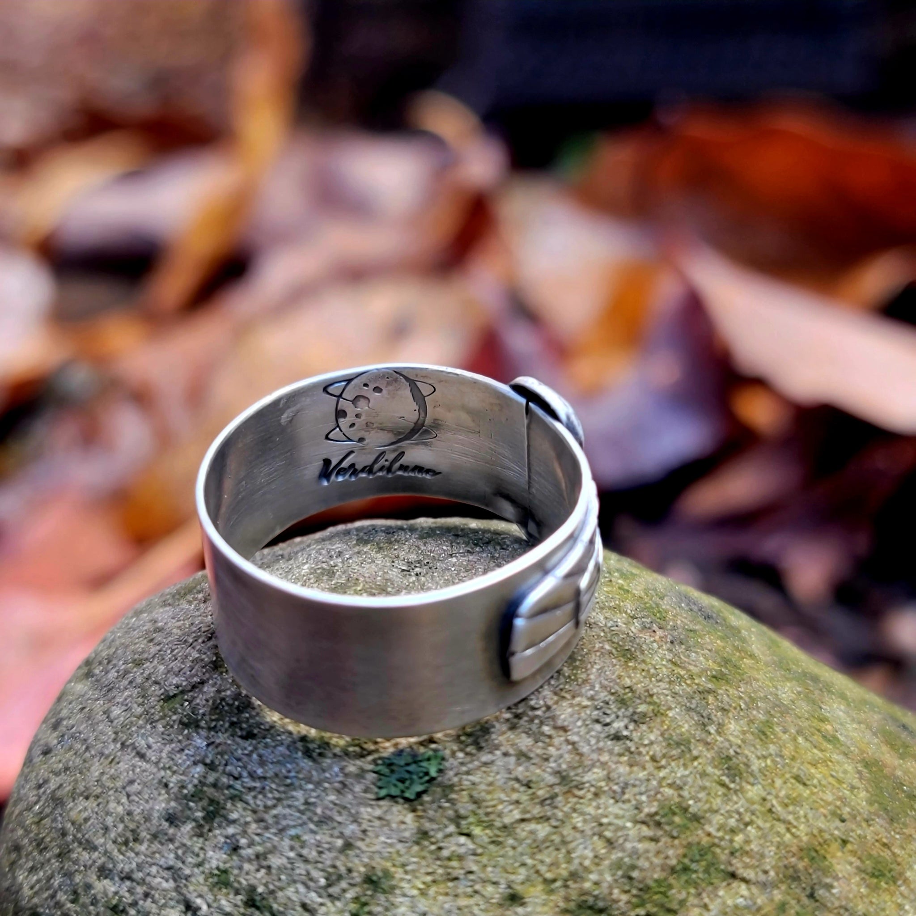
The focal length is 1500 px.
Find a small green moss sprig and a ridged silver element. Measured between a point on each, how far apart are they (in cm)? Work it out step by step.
Small green moss sprig: pixel (407, 773), depth: about 7.6 cm
Ridged silver element: pixel (556, 602), depth: about 7.7 cm
Gap across the image: about 1.1 cm
Depth gap = 7.7 - 7.6 = 0.1 cm
Distance = sqrt(gap across the image^2 + depth gap^2) = sqrt(1.1^2 + 0.1^2) = 1.1 cm
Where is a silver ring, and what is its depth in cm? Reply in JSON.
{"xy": [420, 628], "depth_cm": 7.6}
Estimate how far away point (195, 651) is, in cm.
8.3
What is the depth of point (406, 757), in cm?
7.7
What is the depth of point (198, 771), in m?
0.076
